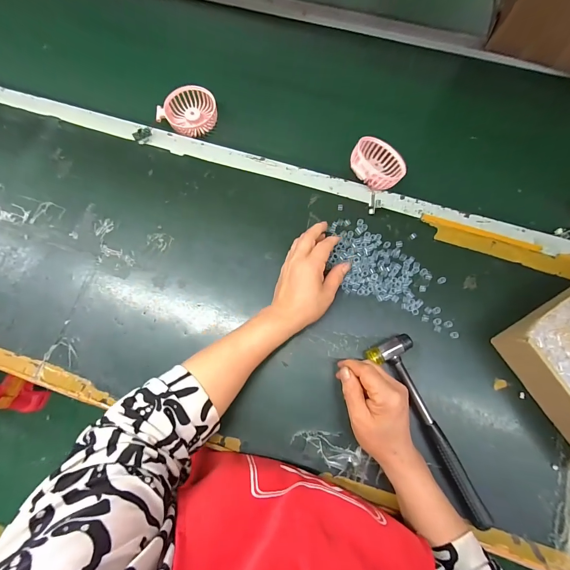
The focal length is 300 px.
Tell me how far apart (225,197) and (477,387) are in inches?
18.09

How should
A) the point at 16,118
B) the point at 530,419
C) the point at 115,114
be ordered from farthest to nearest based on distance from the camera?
the point at 115,114
the point at 16,118
the point at 530,419

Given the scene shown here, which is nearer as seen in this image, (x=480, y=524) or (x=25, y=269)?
(x=480, y=524)

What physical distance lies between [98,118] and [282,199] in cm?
35.4

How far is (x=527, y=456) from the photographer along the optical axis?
0.377m

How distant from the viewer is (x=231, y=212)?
1.542 feet

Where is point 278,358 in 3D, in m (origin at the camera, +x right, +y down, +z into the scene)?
(-0.009, 0.104, 0.421)

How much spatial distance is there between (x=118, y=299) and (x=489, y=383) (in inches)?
21.22

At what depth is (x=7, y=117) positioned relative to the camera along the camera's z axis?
0.510 metres

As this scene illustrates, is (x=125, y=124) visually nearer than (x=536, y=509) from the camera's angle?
No

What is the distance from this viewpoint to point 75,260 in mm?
453

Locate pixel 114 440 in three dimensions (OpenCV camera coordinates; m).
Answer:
(-0.150, 0.137, 0.260)

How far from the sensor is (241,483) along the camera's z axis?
0.295 metres

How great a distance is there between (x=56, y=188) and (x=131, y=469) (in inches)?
18.15

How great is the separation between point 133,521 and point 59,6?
94.8 centimetres

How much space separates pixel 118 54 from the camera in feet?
2.081

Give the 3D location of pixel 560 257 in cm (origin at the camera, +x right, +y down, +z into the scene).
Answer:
(39.7, -3.9, 42.7)

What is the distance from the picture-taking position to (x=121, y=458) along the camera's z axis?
249 mm

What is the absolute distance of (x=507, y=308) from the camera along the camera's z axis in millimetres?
423

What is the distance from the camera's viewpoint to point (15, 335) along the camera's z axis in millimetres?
430

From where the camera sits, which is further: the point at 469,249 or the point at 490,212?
the point at 490,212

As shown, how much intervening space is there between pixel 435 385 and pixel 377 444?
0.128 meters

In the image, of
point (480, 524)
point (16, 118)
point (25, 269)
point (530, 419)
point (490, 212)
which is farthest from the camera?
point (490, 212)
